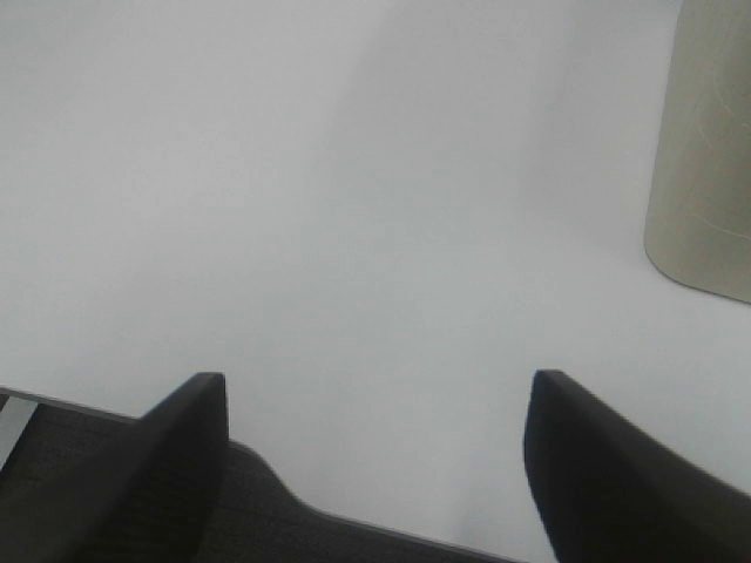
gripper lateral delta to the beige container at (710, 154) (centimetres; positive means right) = +16.9
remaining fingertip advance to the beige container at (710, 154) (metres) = 0.187
